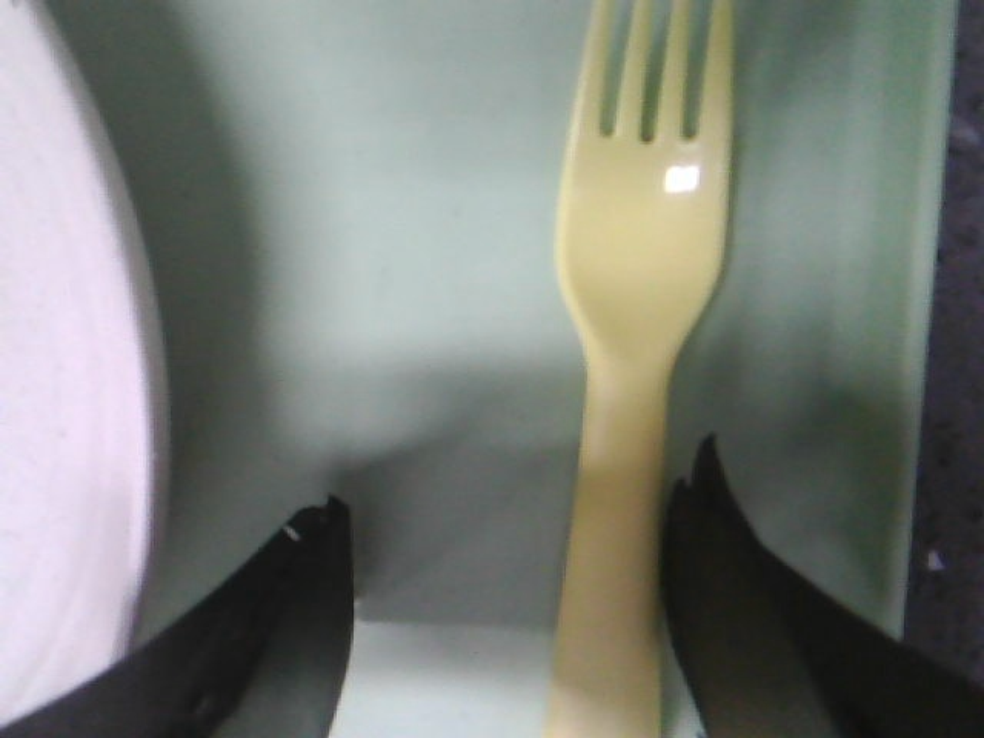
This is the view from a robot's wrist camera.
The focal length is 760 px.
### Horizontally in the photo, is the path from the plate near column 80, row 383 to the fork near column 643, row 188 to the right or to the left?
Right

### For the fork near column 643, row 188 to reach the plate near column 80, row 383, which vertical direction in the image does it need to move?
Down

